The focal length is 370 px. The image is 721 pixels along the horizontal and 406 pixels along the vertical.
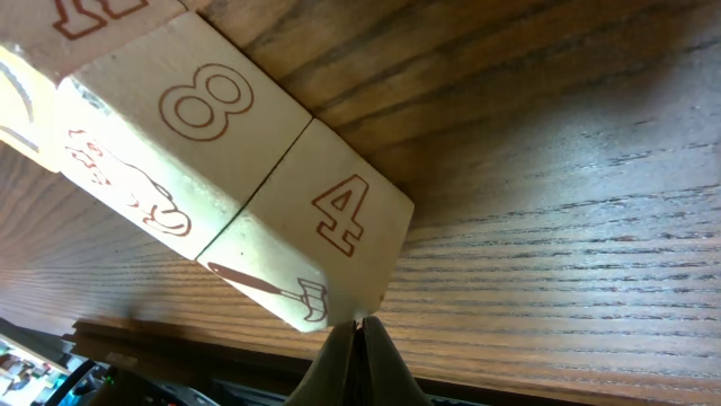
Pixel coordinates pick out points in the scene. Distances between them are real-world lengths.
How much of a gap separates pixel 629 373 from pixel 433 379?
72 millimetres

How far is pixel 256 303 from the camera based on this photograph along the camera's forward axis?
0.163 meters

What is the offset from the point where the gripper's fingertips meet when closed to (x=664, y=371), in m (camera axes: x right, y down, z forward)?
(0.082, 0.011, 0.002)

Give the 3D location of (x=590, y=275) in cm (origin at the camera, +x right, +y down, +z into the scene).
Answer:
(5.3, 1.7, 8.2)

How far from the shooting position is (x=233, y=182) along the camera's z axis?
0.064m

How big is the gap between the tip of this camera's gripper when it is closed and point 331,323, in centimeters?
2.0

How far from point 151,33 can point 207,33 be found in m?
0.010

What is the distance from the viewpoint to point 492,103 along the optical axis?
6.3 centimetres

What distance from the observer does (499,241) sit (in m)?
0.085

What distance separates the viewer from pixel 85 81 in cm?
5.6

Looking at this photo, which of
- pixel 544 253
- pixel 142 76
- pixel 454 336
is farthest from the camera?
pixel 454 336

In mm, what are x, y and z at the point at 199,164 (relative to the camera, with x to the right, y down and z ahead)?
(-27, -6, 62)

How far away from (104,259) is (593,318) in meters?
0.223

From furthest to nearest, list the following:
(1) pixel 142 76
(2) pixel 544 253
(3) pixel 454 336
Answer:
1. (3) pixel 454 336
2. (2) pixel 544 253
3. (1) pixel 142 76

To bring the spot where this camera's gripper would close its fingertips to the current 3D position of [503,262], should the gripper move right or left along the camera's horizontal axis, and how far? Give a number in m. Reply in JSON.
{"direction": "right", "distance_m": 0.036}

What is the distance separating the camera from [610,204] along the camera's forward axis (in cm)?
6.8

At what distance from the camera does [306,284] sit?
72mm

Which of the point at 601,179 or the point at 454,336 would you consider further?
the point at 454,336

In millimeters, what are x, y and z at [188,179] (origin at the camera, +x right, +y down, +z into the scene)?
(-28, -4, 61)

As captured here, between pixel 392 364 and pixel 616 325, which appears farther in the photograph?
pixel 616 325

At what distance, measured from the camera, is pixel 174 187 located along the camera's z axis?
0.209ft

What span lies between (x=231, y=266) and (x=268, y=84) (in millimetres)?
38

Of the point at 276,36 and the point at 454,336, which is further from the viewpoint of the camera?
the point at 454,336

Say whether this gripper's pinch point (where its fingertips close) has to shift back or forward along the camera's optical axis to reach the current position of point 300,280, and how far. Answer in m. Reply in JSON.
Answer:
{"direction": "back", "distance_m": 0.023}

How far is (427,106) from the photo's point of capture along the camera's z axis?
0.221ft

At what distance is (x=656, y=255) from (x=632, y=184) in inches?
0.78

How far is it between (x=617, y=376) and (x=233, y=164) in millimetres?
120
